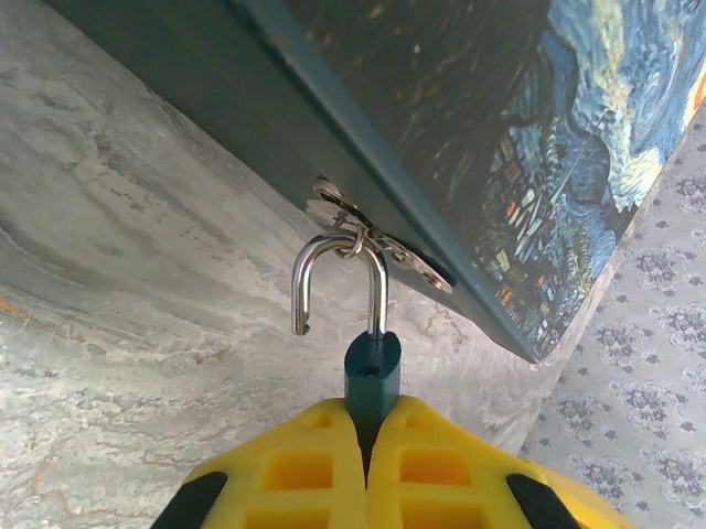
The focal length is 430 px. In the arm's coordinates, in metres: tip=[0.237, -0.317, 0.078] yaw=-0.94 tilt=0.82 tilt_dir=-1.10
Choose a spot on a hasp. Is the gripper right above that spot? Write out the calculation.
Hasp: at (410, 257)
Going straight down, the gripper lands at: (210, 304)
Offset right in the image ≈ 0.014 m
Offset up in the image ≈ 0.037 m
Image right, in the arm's axes = (cos(yaw), sin(yaw)) = (cos(-0.94), sin(-0.94)) = (0.590, -0.808)
Image up, in the arm's axes = (-sin(yaw), cos(yaw)) = (0.808, 0.590)
Move = offset right · image right + offset up · image up = 0.014 · (0.590, -0.808) + 0.037 · (0.808, 0.590) = (0.038, 0.011) m
New position = tip + move = (0.237, -0.317) + (0.038, 0.011) = (0.275, -0.306) m
Distance to move = √(0.038² + 0.011²) = 0.040 m
Lined up (within 0.02 m)? 0.040 ≥ 0.02, so no
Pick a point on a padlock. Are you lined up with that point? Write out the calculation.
Padlock: at (372, 375)
Going straight down, the gripper lands at: (210, 304)
Offset right in the image ≈ -0.002 m
Offset up in the image ≈ 0.020 m (as if seen from straight overhead; perspective puts the point's pixel below the landing spot)
Image right, in the arm's axes = (cos(yaw), sin(yaw)) = (cos(-0.94), sin(-0.94)) = (0.590, -0.808)
Image up, in the arm's axes = (-sin(yaw), cos(yaw)) = (0.808, 0.590)
Move = offset right · image right + offset up · image up = -0.002 · (0.590, -0.808) + 0.020 · (0.808, 0.590) = (0.015, 0.013) m
New position = tip + move = (0.237, -0.317) + (0.015, 0.013) = (0.252, -0.304) m
Distance to move = √(0.015² + 0.013²) = 0.01985 m
Lined up (within 0.02 m)? 0.01985 < 0.02, so yes
